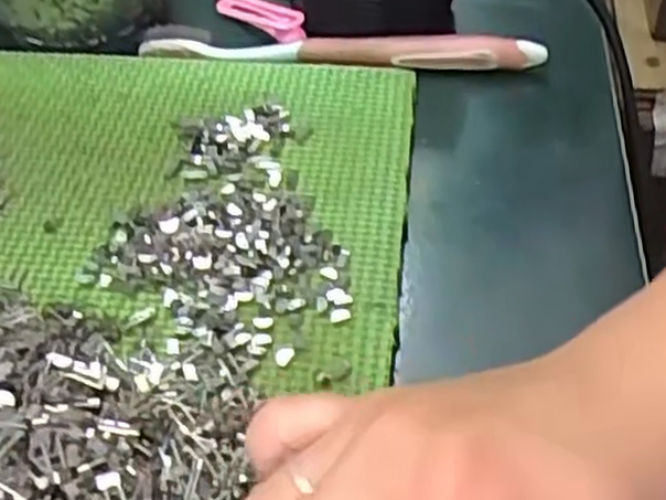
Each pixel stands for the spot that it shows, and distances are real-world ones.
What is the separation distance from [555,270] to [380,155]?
87 millimetres

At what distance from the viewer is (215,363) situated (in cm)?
28.7

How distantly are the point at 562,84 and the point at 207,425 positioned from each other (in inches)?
9.66

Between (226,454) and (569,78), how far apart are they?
0.254 meters

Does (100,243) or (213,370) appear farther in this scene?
(100,243)

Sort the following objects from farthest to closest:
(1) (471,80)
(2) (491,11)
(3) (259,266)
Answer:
(2) (491,11), (1) (471,80), (3) (259,266)

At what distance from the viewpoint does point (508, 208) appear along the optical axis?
34.7 cm

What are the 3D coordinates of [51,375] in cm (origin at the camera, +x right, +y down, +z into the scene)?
(-8.5, 3.8, 27.1)

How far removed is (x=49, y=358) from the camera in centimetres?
27.6

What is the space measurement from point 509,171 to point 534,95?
0.204 ft

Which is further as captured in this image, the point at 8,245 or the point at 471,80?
the point at 471,80

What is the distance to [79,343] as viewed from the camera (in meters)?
0.293

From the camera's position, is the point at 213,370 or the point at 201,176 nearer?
the point at 213,370

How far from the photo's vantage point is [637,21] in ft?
1.480

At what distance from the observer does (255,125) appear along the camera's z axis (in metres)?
0.372

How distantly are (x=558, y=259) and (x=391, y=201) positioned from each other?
0.069m

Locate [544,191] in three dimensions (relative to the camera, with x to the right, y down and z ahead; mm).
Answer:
(87, -24, 353)

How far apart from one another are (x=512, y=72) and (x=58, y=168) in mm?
207

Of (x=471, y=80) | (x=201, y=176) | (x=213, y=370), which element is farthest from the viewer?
(x=471, y=80)

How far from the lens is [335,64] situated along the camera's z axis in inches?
16.20

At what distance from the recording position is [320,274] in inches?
12.28

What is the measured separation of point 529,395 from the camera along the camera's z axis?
20.0 cm

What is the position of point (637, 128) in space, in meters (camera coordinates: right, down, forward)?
(0.151, -0.061, 0.422)
